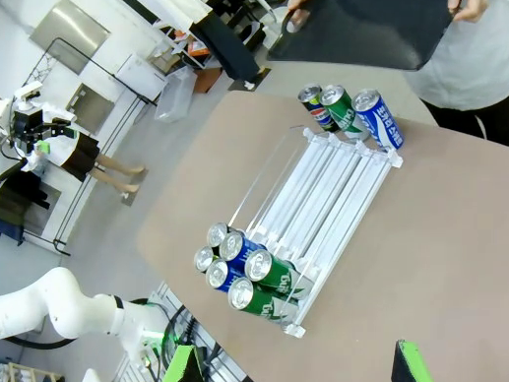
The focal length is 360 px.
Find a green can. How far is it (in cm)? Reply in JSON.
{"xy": [272, 273], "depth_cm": 54.8}
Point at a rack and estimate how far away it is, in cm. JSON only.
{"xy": [327, 179], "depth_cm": 72.2}
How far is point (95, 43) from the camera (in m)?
3.186
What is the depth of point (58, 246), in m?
3.797
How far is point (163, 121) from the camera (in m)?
3.351
